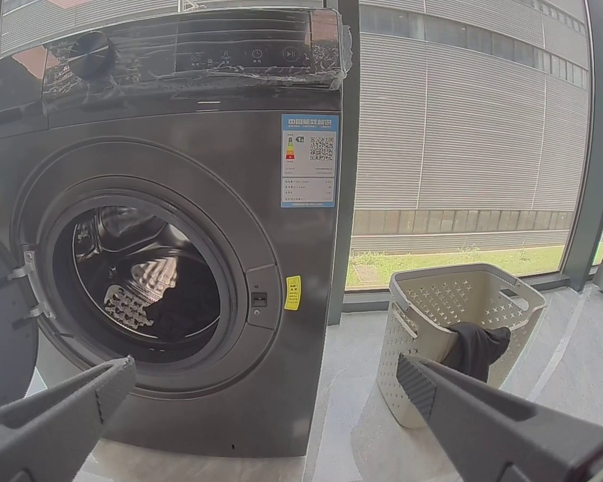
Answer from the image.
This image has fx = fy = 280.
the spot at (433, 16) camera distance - 778 millimetres.
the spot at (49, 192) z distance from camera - 292 millimetres.
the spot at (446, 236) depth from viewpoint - 1126 millimetres.
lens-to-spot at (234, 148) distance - 302 millimetres.
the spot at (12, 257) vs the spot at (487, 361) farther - The spot at (487, 361).
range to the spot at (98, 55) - 224 millimetres.
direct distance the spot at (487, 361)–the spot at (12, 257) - 878 millimetres.
